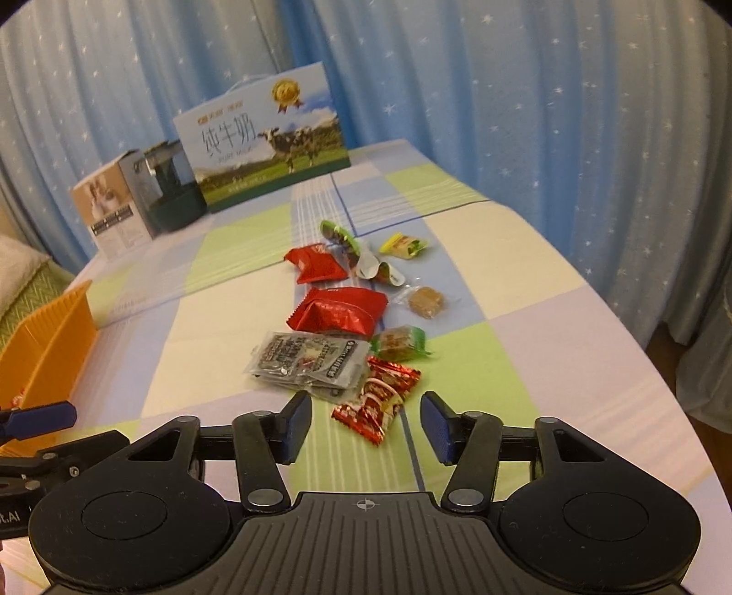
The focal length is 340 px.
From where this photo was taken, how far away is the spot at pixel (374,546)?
4.5 cm
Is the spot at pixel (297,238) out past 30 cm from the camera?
yep
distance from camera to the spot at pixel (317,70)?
44.8 cm
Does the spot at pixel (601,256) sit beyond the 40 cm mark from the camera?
yep
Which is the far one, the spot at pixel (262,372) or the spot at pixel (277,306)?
the spot at pixel (277,306)
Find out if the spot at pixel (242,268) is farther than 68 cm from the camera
nope
